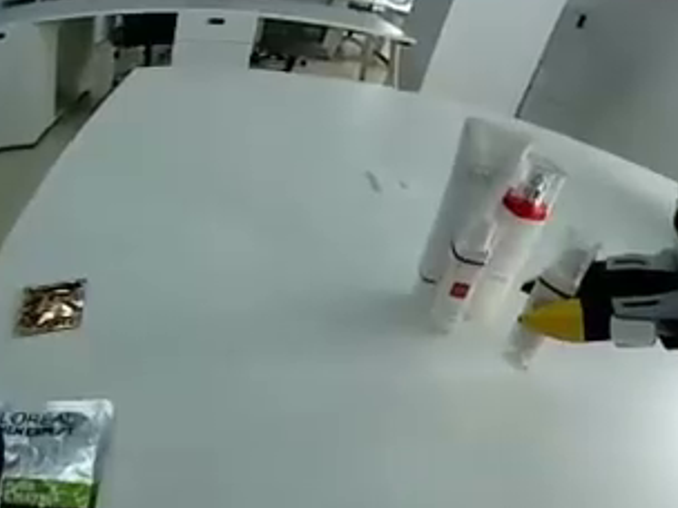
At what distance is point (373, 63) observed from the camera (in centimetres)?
348.5

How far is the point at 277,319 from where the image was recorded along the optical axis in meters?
0.38

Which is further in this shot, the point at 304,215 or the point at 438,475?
the point at 304,215

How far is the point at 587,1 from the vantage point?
2.81 m

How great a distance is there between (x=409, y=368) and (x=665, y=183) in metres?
1.42

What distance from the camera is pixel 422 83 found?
2.69 metres

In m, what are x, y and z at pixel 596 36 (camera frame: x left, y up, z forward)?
(-1.700, 1.678, 2.760)

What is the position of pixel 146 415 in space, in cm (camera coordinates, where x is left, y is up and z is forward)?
(13.2, -9.9, 28.3)

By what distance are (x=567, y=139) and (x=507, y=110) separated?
69.32 inches

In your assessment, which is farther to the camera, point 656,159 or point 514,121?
point 656,159

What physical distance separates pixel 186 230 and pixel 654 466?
50.3 cm

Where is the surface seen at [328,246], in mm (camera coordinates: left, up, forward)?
(10, 8, 484)

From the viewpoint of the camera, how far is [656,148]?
7.743ft

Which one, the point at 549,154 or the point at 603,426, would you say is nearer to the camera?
the point at 603,426

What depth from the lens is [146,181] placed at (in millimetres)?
529

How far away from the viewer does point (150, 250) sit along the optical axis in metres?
0.42

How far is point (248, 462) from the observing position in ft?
0.89

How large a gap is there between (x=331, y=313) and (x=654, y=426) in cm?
33.3

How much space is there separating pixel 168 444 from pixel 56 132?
263.5cm

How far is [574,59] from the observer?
9.734ft

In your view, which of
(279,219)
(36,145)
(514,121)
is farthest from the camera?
(36,145)

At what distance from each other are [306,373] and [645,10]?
3.35 metres

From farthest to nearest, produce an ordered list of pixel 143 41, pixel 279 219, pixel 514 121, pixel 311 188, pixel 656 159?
pixel 143 41 → pixel 656 159 → pixel 514 121 → pixel 311 188 → pixel 279 219
